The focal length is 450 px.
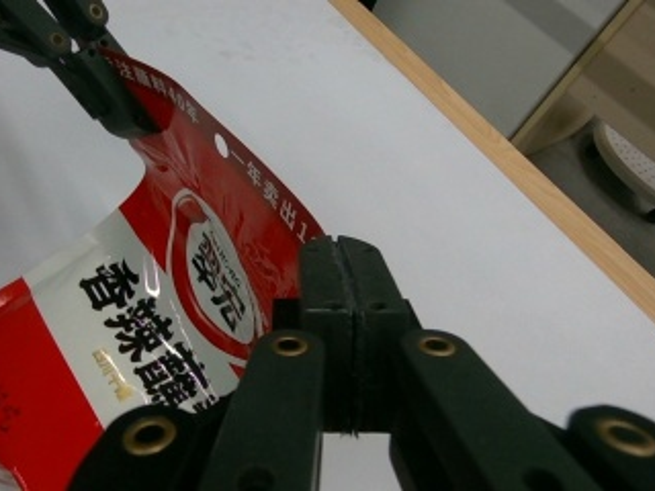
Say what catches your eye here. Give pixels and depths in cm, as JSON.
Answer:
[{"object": "packet", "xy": [170, 277], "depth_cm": 20.9}]

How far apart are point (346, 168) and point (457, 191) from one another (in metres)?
0.102

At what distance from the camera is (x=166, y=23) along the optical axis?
1.328 feet

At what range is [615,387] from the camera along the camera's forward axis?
320 mm

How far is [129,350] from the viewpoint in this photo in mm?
202

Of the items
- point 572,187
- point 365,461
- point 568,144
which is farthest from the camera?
point 568,144

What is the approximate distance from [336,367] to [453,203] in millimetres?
323

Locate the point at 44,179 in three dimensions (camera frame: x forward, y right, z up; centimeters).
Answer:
(26.5, -17.7, 4.2)

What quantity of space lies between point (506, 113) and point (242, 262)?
149.7 centimetres

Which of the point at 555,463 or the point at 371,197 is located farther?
the point at 371,197

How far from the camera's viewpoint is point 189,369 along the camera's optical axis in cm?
20.2

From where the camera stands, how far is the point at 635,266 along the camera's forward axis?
1.468 feet

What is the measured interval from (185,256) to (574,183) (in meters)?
1.768

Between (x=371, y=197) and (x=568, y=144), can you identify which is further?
(x=568, y=144)

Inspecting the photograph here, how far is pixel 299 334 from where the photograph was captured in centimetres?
7.5

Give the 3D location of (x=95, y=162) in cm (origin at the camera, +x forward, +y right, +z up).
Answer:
(28.5, -15.5, 5.5)

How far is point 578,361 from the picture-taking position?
0.323 meters

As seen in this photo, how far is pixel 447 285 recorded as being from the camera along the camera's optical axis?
32.4 centimetres
